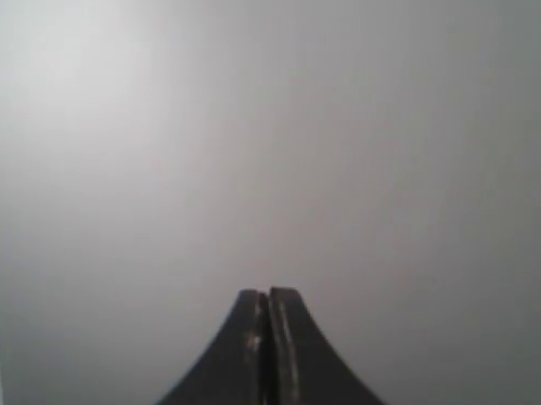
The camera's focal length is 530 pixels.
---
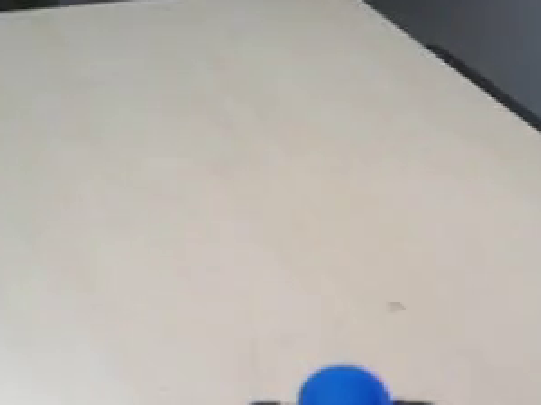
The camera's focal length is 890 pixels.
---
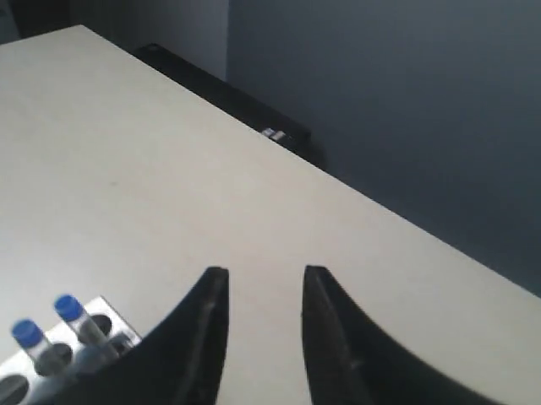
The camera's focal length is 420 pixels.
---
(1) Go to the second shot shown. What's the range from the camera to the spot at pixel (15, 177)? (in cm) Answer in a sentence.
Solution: The spot at pixel (15, 177) appears at a camera distance of 50.9 centimetres.
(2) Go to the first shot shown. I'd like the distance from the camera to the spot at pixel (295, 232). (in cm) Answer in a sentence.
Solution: In camera coordinates, the spot at pixel (295, 232) has a depth of 86.6 centimetres.
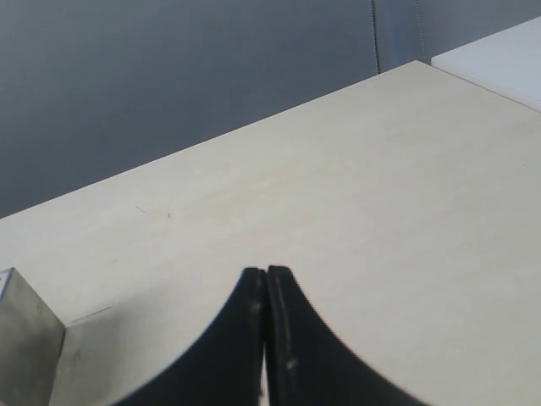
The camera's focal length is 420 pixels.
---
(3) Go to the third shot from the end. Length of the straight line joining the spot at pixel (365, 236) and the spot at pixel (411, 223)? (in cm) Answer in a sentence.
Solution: In the real scene, the spot at pixel (365, 236) and the spot at pixel (411, 223) are separated by 3.2 centimetres, point to point.
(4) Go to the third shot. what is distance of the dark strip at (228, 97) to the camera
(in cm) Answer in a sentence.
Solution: The dark strip at (228, 97) is at a depth of 96.6 centimetres.
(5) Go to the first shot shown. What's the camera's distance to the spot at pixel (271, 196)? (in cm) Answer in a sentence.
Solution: The camera sees the spot at pixel (271, 196) at a depth of 85.7 centimetres.
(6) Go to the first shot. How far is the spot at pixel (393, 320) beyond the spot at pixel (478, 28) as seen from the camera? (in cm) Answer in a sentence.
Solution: Compared with the spot at pixel (478, 28), the spot at pixel (393, 320) is farther from the lens by 11.7 centimetres.
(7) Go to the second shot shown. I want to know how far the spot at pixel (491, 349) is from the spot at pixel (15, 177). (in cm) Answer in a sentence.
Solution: The distance of the spot at pixel (491, 349) from the spot at pixel (15, 177) is about 27.6 centimetres.
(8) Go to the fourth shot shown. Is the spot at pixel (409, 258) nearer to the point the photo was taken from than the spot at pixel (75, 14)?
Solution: Yes
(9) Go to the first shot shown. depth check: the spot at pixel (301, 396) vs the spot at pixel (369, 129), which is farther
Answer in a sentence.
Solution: Of the spot at pixel (301, 396) and the spot at pixel (369, 129), the more distant from the viewpoint is the spot at pixel (369, 129).
